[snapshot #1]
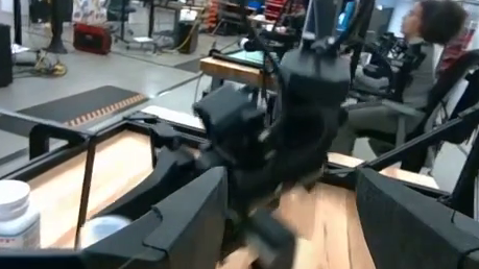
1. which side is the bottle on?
Left.
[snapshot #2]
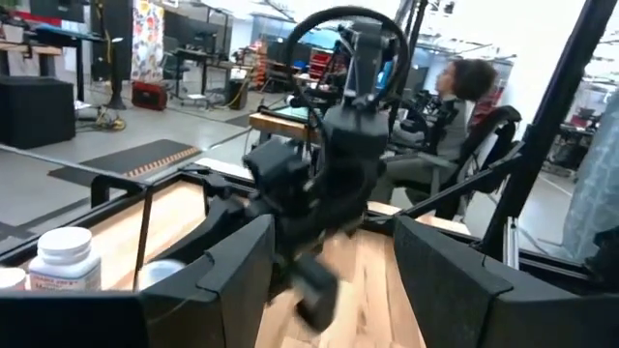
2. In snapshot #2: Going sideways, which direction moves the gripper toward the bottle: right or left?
Left.
